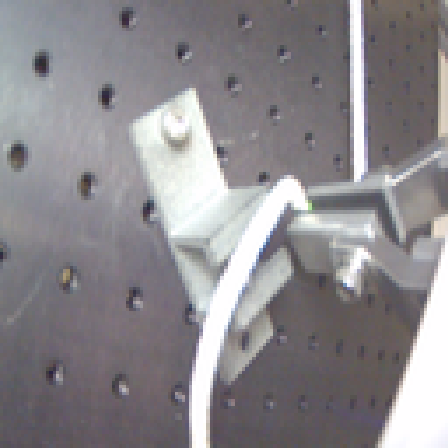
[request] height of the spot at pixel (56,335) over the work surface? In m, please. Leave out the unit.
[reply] 0.000
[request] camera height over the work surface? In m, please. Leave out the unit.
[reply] 0.120
